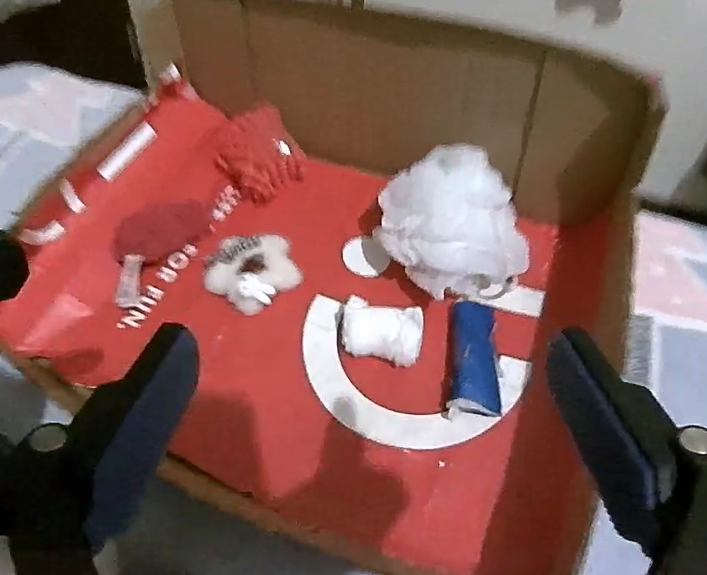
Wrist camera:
> Depth ordering question: the small white flower plush at pixel (252, 271) in front of the blue roll at pixel (475, 359) relative to the camera? (Y/N)
N.
> The white roll at pixel (382, 334) and the surface at (249, 186): which of them is farther from the lens?
The surface at (249, 186).
> Please estimate how far the dark red pom at pixel (160, 229) lies from the surface at (137, 323).
Roughly 6.4 cm.
> what depth is the cardboard box at pixel (416, 61) at
Roughly 30.2 cm.
